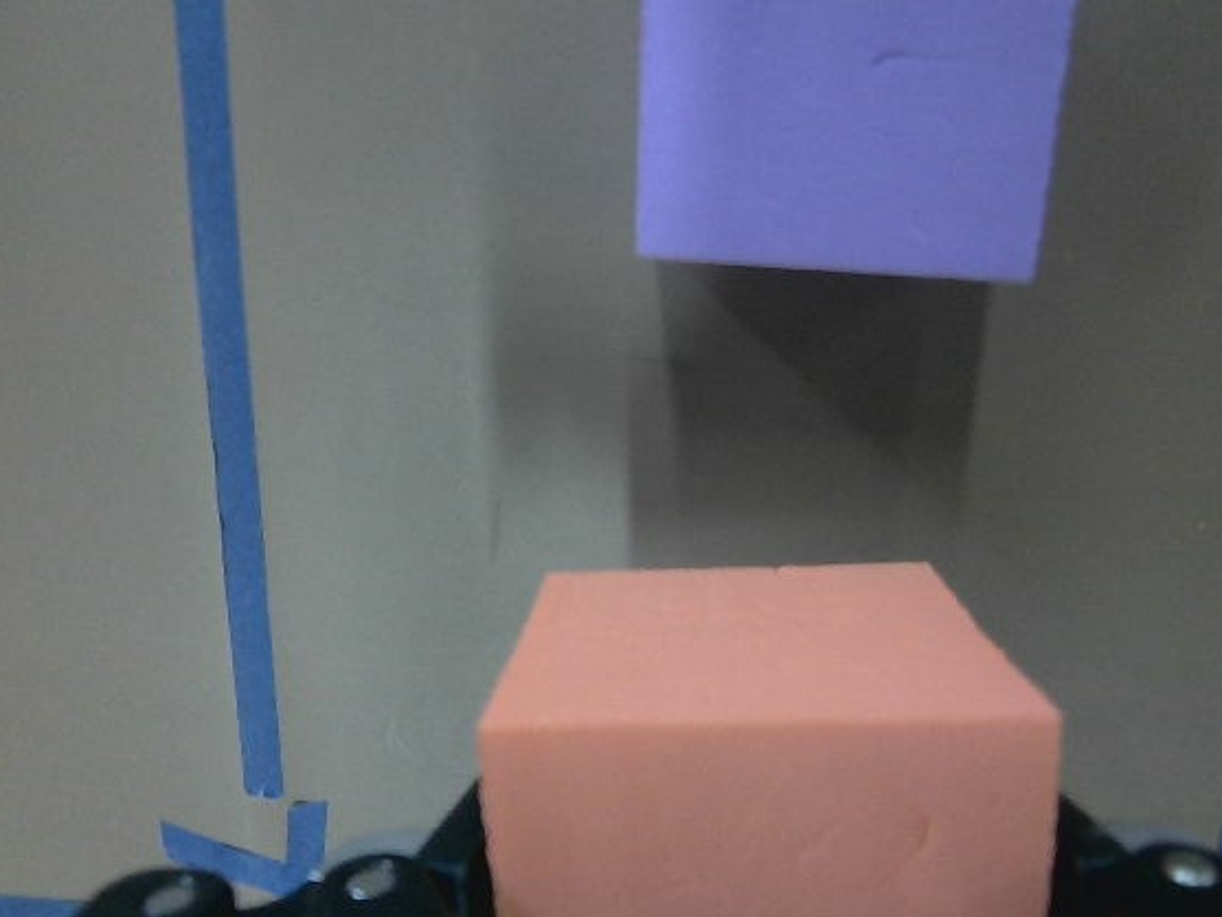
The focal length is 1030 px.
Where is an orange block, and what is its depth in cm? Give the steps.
Location: (773, 784)
Opposite edges: (483, 799), (1054, 799)
Span in the image = 1054 − 483 = 571 px
Physical span ≈ 6.3 cm
Distance = focal length × physical span ÷ span in the image = 1030 × 6.3 ÷ 571 = 11.4 cm
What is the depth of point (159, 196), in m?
0.21
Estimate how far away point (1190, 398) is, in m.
0.22
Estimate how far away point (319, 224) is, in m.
0.21
